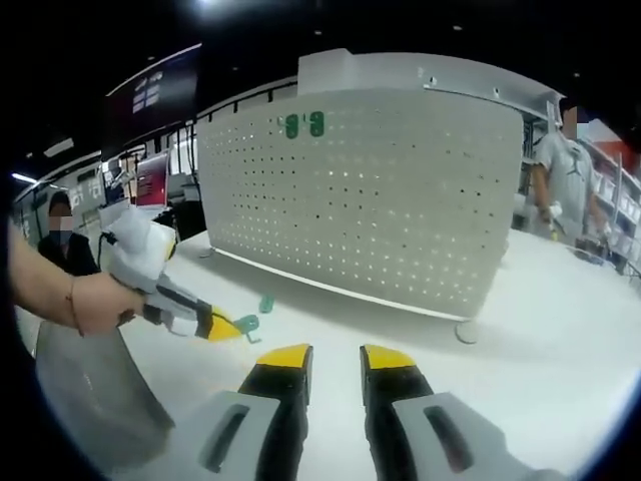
Q: how far behind the green hook seen at column 246, row 324, depth-wise, is the perforated mounting plate seen at column 381, row 190, in inches? Number only.
A: 2.4
Q: Farther one, the spot at pixel column 261, row 212 or the spot at pixel column 371, row 340?
A: spot at pixel column 261, row 212
Q: Need depth of the spot at pixel column 346, row 344 from the camera. Report lengths in inches. Number only.
A: 11.9
Q: Range to the spot at pixel column 381, row 148, in inches? Number only.
A: 11.2
Q: The spot at pixel column 304, row 342 is it farther from camera than the spot at pixel column 281, row 217? (yes/no)
A: No.
Q: Distance from camera to the spot at pixel column 257, row 144: does it exceed 8 inches? (yes/no)
A: Yes.
